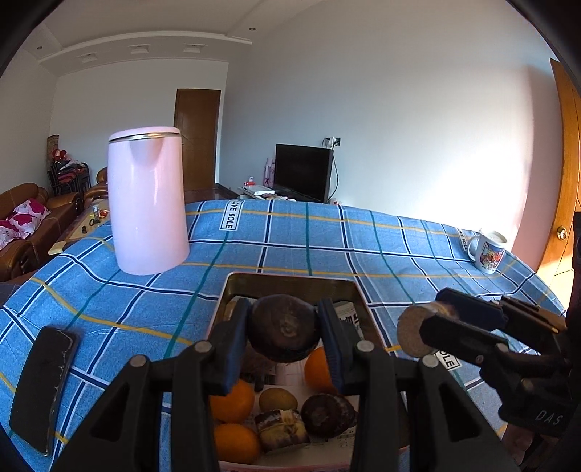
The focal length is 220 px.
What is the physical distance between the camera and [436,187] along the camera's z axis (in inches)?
42.46

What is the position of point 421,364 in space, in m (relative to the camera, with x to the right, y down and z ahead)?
(0.050, 0.042, 0.061)

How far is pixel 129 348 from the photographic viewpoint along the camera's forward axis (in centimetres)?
16.8

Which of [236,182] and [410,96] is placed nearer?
[410,96]

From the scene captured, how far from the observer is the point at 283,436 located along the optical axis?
10.3cm

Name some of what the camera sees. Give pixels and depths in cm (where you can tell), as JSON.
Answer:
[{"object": "black phone", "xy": [43, 385]}, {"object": "dark round fruit", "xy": [284, 328], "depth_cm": 10.0}, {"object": "TV", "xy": [303, 171], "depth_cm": 182.7}, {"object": "kiwi", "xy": [277, 399], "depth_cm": 13.6}, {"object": "blue plaid tablecloth", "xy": [326, 247], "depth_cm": 42.1}, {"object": "pink tin box", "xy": [286, 283], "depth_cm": 25.5}]

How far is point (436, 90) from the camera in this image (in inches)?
33.47

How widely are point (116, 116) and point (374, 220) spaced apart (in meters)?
4.268

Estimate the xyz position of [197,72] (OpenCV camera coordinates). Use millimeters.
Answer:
(-1622, -3301, 2959)

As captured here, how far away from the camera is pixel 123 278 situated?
27.1cm

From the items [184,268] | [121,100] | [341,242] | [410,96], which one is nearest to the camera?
[184,268]

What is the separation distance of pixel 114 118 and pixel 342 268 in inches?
169.13

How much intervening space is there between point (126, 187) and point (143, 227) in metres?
0.064

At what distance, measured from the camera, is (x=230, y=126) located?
11.378ft

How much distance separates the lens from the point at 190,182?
12.907 feet

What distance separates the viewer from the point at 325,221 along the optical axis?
1.510 ft

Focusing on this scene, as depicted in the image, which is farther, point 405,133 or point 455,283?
point 405,133

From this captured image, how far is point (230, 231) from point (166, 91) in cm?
419.0
